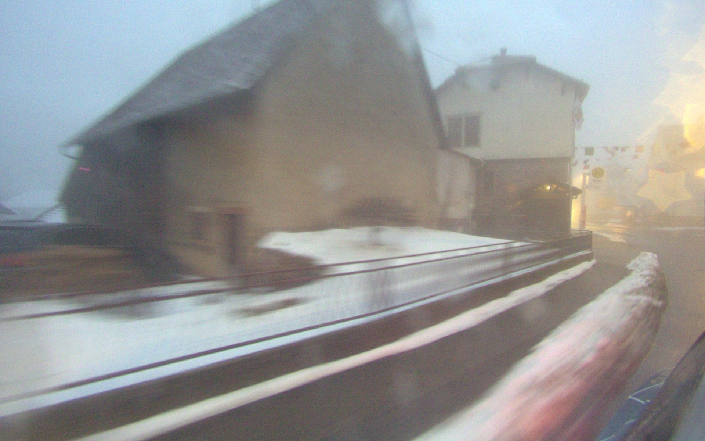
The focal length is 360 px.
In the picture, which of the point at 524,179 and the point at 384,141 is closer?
the point at 384,141

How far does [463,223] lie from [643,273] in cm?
869

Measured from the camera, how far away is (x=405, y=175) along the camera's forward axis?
499 inches

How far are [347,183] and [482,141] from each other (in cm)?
1592

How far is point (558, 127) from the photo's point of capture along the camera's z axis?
21.3 meters

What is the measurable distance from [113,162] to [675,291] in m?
17.3

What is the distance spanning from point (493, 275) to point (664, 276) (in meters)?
5.76

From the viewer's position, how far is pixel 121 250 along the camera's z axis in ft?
17.5

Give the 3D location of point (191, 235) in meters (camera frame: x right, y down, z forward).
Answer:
(-4.34, 0.50, 10.10)

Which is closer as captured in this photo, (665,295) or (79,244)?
(79,244)

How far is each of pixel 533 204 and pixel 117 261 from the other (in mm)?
19479

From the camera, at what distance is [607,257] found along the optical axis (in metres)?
12.9

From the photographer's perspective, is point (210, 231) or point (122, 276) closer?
point (122, 276)

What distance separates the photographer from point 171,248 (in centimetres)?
1086

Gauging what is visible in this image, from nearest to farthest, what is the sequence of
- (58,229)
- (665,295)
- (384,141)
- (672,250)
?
(58,229), (665,295), (384,141), (672,250)

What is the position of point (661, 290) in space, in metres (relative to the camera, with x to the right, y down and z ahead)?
(6.47, 1.48, 7.53)

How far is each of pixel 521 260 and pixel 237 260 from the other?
6384 millimetres

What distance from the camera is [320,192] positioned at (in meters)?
9.47

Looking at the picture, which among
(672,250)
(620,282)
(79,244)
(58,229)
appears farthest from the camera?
(672,250)

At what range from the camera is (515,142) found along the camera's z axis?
73.3ft

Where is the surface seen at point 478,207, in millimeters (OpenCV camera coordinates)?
(8481, -532, 23553)

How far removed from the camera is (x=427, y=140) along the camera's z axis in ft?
45.0

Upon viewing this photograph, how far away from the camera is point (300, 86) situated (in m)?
1.58
